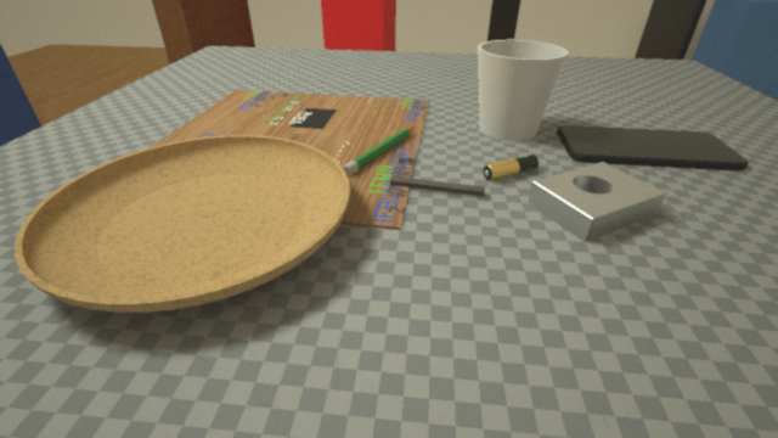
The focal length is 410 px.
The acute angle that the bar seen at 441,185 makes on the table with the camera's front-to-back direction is 77 degrees.
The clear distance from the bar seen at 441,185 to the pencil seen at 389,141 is 32 millimetres.
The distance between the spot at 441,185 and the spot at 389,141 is 87 millimetres.
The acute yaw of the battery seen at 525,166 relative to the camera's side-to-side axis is 25 degrees.
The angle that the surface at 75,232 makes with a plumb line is 69 degrees.
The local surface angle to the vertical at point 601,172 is 88 degrees.
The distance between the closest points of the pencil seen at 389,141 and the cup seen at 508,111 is 72 millimetres.
